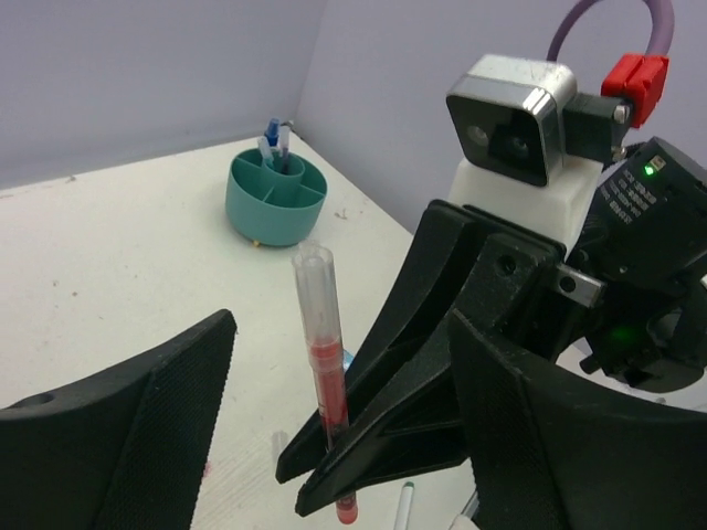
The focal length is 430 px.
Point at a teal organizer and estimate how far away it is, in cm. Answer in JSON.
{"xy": [273, 207], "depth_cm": 60.0}
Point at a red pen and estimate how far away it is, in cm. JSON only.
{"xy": [323, 350], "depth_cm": 13.1}
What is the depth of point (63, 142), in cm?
63.7
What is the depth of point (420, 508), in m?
0.481
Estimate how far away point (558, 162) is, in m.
0.159
